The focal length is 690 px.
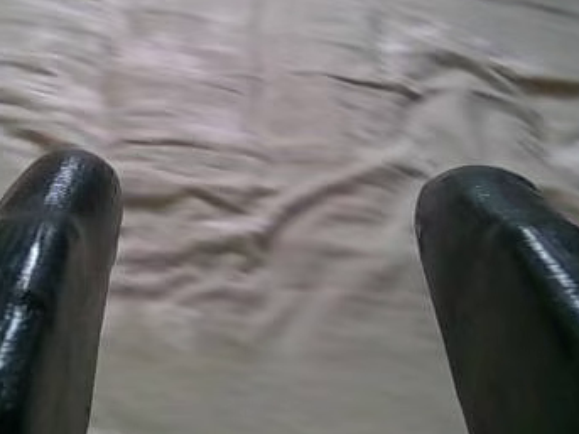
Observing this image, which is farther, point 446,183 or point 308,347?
point 308,347

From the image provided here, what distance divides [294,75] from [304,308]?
11.03 inches

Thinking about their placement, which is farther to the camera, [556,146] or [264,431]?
[556,146]

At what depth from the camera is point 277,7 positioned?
742 millimetres

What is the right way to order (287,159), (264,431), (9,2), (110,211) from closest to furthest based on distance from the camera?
(110,211) < (264,431) < (287,159) < (9,2)

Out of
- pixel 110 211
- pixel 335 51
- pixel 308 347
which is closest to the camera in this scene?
pixel 110 211

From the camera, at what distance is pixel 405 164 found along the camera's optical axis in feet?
1.95

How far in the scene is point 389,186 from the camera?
0.56 metres

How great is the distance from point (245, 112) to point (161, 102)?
7.4 cm

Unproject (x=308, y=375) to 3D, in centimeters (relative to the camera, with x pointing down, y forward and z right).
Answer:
(9.4, 41.7, 1.0)

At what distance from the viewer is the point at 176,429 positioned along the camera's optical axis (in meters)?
0.37

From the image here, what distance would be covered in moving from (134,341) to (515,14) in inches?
26.65

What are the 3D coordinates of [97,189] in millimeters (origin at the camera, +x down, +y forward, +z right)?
(-4, 93, -27)

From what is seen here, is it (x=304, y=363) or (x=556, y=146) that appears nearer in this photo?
(x=304, y=363)

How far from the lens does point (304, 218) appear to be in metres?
0.51

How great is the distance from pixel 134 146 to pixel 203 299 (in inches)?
6.08

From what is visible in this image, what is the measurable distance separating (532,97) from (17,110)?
0.52 m

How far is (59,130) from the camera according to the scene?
1.689 feet

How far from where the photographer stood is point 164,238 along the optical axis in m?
0.46

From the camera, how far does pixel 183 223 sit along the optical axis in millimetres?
477

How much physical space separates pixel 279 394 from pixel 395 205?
0.20m

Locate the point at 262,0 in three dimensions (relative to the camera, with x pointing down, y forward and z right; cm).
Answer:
(-24.2, 74.7, -3.1)

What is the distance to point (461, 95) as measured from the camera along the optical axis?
69.7 cm
